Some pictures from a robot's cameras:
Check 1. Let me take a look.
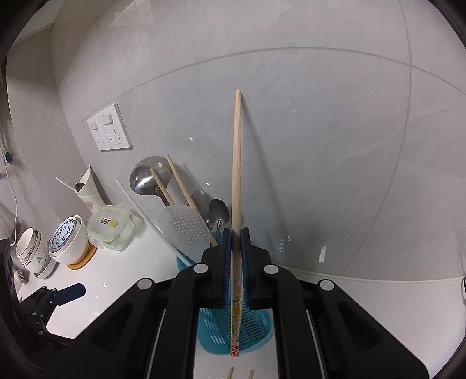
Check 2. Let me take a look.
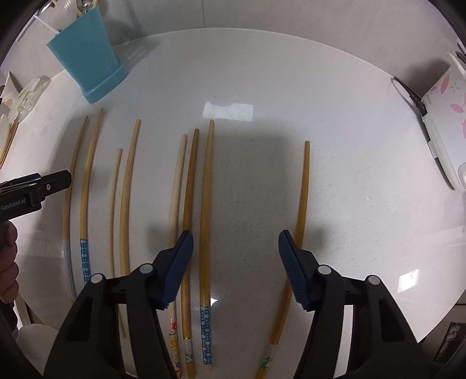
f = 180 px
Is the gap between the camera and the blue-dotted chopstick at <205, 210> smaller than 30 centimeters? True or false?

True

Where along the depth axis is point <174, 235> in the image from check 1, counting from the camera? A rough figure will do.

~21 centimeters

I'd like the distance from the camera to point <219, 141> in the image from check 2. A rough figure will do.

~16 centimeters

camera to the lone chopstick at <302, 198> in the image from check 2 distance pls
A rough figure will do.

~15 centimeters

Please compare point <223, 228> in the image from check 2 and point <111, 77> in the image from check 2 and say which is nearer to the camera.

Point <223, 228> in the image from check 2

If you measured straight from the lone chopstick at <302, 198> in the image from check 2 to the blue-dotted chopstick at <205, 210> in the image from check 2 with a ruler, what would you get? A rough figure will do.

~8 centimeters

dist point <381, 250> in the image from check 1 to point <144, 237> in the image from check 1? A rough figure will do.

~53 centimeters

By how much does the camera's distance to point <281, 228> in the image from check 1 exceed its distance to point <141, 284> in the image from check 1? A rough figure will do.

~19 centimeters

